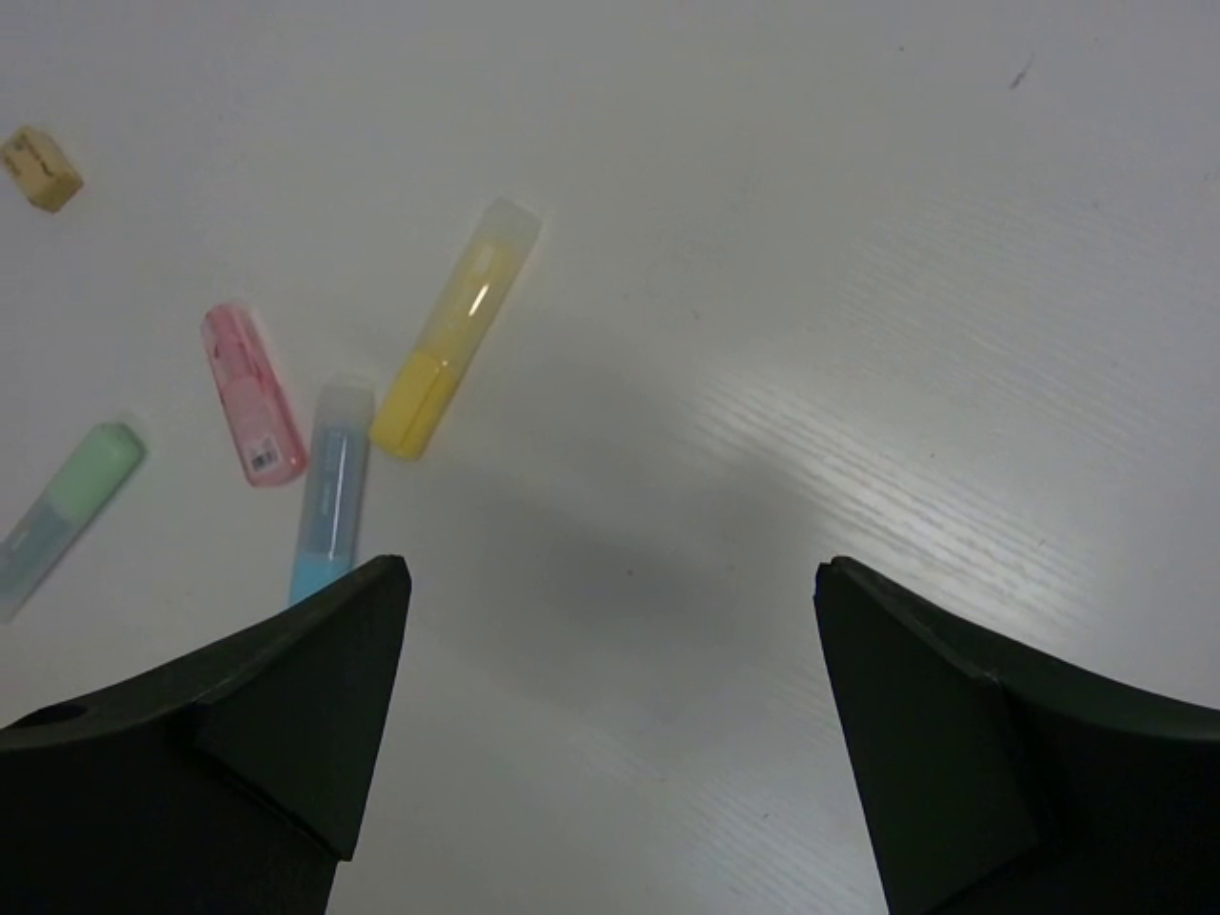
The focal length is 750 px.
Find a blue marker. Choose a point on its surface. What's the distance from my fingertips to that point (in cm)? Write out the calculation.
Where the fingertips would meet: pixel (609, 576), depth ≈ 14.9 cm
Blue marker: pixel (345, 401), depth ≈ 32.6 cm
Forward = object depth − fingertip depth = 32.6 − 14.9 = 17.7 cm
Right of the fingertips ≈ -11.8 cm
Down from the fingertips ≈ -5.0 cm
Total distance = √(forward² + right² + down²) = √(17.7² + (-11.8)² + (-5.0)²) = 21.9 cm
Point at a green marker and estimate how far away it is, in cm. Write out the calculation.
Pixel: (107, 452)
Opposite edges: (36, 502), (76, 534)
Size in pixels = √((76 − 36)² + (534 − 502)²) = 51 px
Real size ≈ 2.2 cm
Distance from the camera = focal length × real size ÷ size in pixels = 750 × 2.2 ÷ 51 = 32.4 cm
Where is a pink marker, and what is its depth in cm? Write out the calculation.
Pixel: (260, 424)
Opposite edges: (223, 306), (281, 481)
Size in pixels = √((281 − 223)² + (481 − 306)²) = 184 px
Real size ≈ 8.5 cm
Distance from the camera = focal length × real size ÷ size in pixels = 750 × 8.5 ÷ 184 = 34.6 cm
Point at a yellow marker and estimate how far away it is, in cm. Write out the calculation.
Pixel: (492, 258)
Opposite edges: (390, 450), (520, 208)
Size in pixels = √((520 − 390)² + (450 − 208)²) = 275 px
Real size ≈ 11.5 cm
Distance from the camera = focal length × real size ÷ size in pixels = 750 × 11.5 ÷ 275 = 31.4 cm
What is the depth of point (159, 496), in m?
0.346
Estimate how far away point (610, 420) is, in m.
0.309
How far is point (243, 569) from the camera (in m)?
0.338
